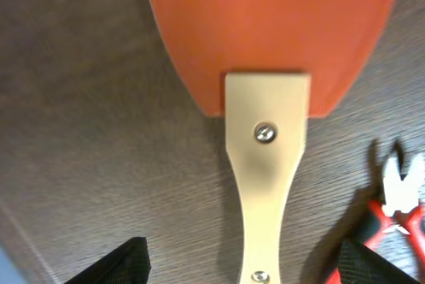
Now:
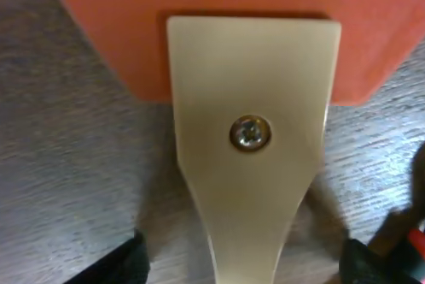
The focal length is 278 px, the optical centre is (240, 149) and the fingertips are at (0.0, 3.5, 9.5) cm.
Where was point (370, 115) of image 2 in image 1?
[337, 124]
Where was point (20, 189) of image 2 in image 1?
[124, 172]
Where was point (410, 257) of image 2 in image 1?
[369, 219]
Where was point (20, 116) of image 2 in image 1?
[134, 125]
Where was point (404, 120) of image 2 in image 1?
[357, 127]
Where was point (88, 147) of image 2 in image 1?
[169, 144]
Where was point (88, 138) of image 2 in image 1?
[170, 138]
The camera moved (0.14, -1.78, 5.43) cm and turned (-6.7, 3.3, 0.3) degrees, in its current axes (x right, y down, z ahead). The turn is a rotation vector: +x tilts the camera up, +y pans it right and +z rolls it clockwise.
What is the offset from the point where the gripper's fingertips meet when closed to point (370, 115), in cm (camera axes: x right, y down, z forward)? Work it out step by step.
Match in image 1: (337, 124)
Lens distortion: small
Without the rotation = (337, 124) rotated by (6.7, -3.3, -0.3) degrees = (321, 91)
Shift in x = 321 - 370 = -49 px
Pixels from centre = 321 - 240 = 81 px
Depth = (focal length * move right - pixels from centre * move ahead) / shift = (278 * 0.14 - 81 * 5.43) / (-49) = (38.92 - 439.83) / (-49) = -400.91 / (-49) = 8.2 cm
Right of the camera = (x - centre x) * depth / focal length = (370 - 240) * 8.2 / 278 = 3.8 cm
Down from the camera = (y - centre y) * depth / focal length = (115 - 149) * 8.2 / 278 = -1.0 cm
From the fingertips = (right, down, depth) - fingertips = (3.8, -1.0, 8.2) - (0.0, 3.5, 9.5) = (3.8, -4.5, -1.3) cm
Would the fingertips close on that exact spot? no
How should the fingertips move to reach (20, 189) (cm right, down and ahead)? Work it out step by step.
Match in image 1: (124, 172)
Lens distortion: small
Without the rotation = (124, 172) rotated by (6.7, -3.3, -0.3) degrees = (105, 140)
Shift in x = 105 - 20 = 85 px
Pixels from centre = 105 - 240 = -135 px
Depth = (focal length * move right - pixels from centre * move ahead) / shift = (278 * 0.14 - (-135) * 5.43) / 85 = (38.92 - (-733.05)) / 85 = 771.97 / 85 = 9.1 cm
Right of the camera = (x - centre x) * depth / focal length = (20 - 240) * 9.1 / 278 = -7.2 cm
Down from the camera = (y - centre y) * depth / focal length = (189 - 149) * 9.1 / 278 = 1.3 cm
From the fingertips = (right, down, depth) - fingertips = (-7.2, 1.3, 9.1) - (0.0, 3.5, 9.5) = (-7.2, -2.2, -0.4) cm
Would the fingertips close on that exact spot? no
